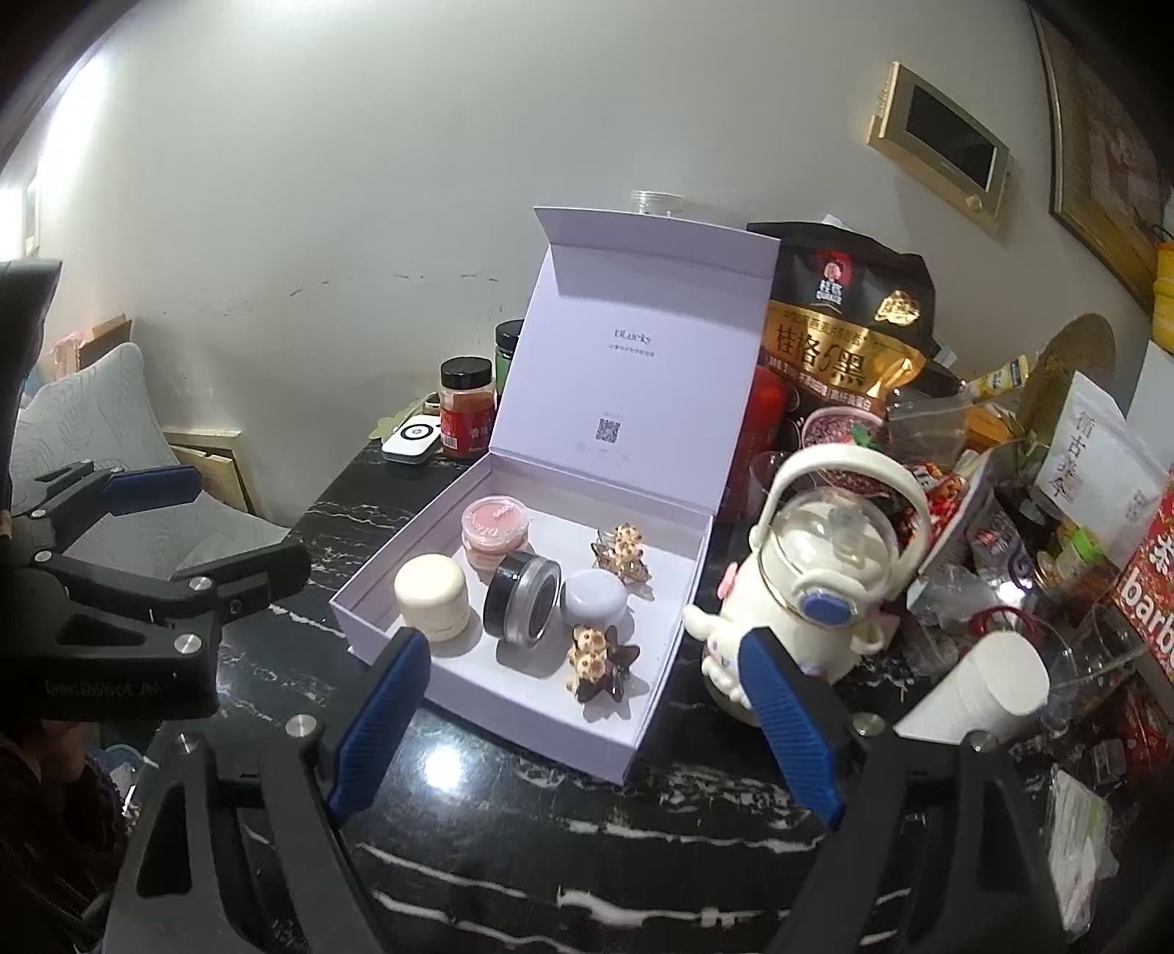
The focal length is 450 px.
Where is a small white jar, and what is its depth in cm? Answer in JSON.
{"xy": [430, 584], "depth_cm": 30.1}
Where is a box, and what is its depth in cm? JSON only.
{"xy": [621, 409], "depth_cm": 39.2}
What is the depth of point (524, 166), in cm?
43.6
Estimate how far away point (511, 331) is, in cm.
43.7
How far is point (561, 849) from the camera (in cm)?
21.0
